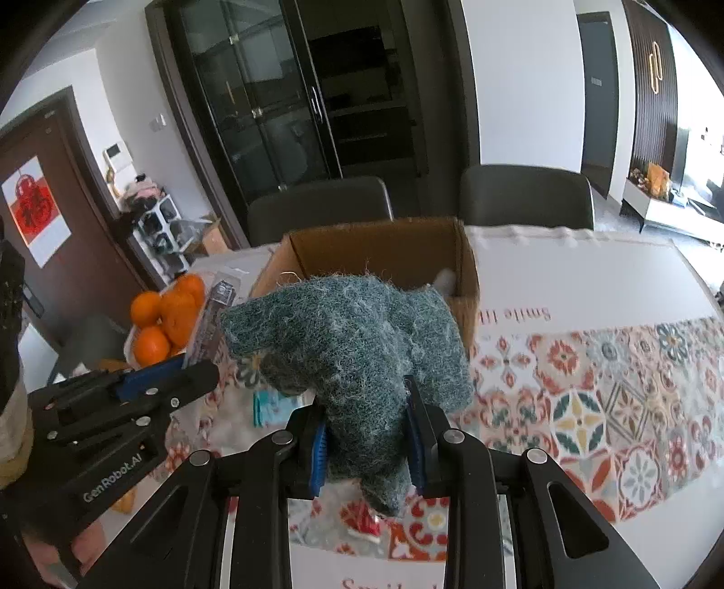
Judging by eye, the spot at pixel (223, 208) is 154 cm from the camera.
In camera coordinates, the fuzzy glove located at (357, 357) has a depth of 9 cm.
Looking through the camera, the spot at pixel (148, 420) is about 8 cm away.
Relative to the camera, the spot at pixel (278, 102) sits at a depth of 110 cm.
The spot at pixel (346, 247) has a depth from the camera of 37 cm.
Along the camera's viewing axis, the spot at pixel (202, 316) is 15 cm out.
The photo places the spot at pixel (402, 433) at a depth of 10 cm.
